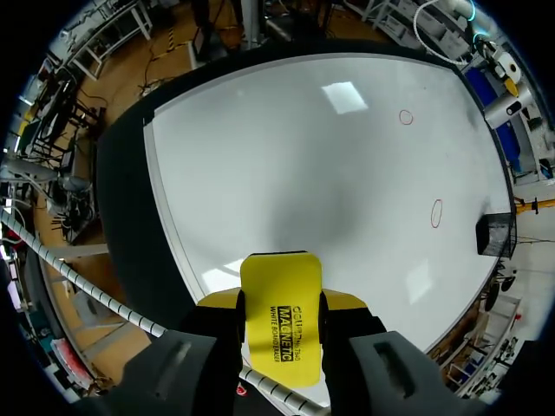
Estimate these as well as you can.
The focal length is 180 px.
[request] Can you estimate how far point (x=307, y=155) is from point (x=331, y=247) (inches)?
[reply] 4 inches
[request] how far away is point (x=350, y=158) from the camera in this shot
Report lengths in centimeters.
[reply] 20 centimeters
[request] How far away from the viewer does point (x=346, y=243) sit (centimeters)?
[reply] 20 centimeters
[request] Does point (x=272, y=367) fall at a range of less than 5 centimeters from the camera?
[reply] No
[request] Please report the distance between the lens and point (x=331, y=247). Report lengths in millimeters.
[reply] 196 millimeters
